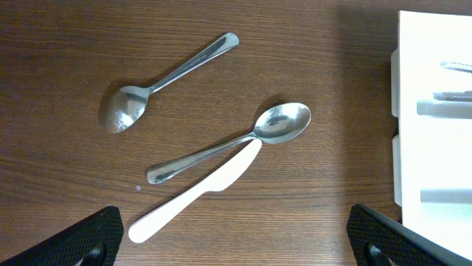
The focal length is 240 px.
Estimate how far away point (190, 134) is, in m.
0.274
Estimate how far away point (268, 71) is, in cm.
28.8
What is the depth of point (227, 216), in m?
0.266
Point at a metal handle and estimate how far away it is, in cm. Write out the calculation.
Position in the image: (226, 43)
Edges: (159, 80), (236, 36)
Size in the image = √((236 - 159)² + (80 - 36)²) = 89 px
Actual size ≈ 10.7 cm
Depth = focal length × actual size / size in the image = 240 × 10.7 / 89 = 28.9 cm
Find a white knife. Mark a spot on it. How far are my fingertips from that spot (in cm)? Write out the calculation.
Where the fingertips would meet: at (234, 218), depth ≈ 9.5 cm
White knife: at (150, 224), depth ≈ 25.9 cm
Forward = object depth - fingertip depth = 25.9 - 9.5 = 16.4 cm
Right of the fingertips ≈ -9.3 cm
Down from the fingertips ≈ 6.5 cm
Distance = √(forward² + right² + down²) = √(16.4² + (-9.3)² + 6.5²) = 19.9 cm
